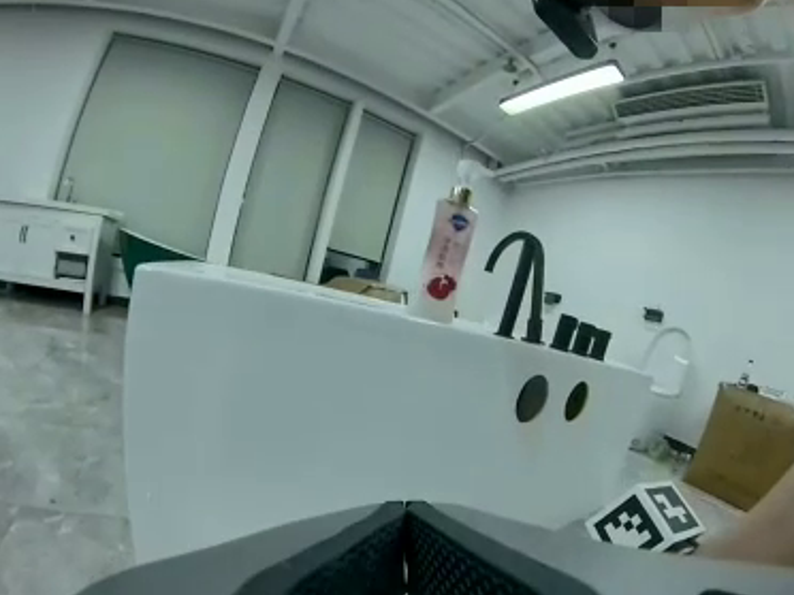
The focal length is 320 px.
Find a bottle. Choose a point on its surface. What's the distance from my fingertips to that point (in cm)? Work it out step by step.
Where the fingertips would meet: at (421, 492), depth: about 11.0 cm
Bottle: at (455, 220), depth: about 45.8 cm
Ahead = object depth - fingertip depth = 45.8 - 11.0 = 34.8 cm
Right of the fingertips: about 7.6 cm
Down from the fingertips: about -23.7 cm
Distance = sqrt(ahead^2 + right^2 + down^2) = sqrt(34.8^2 + 7.6^2 + (-23.7)^2) = 42.8 cm
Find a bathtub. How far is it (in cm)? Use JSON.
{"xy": [280, 401], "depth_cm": 38.8}
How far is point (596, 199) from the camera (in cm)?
305.0
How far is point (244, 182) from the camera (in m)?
2.711
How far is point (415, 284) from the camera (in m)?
3.867
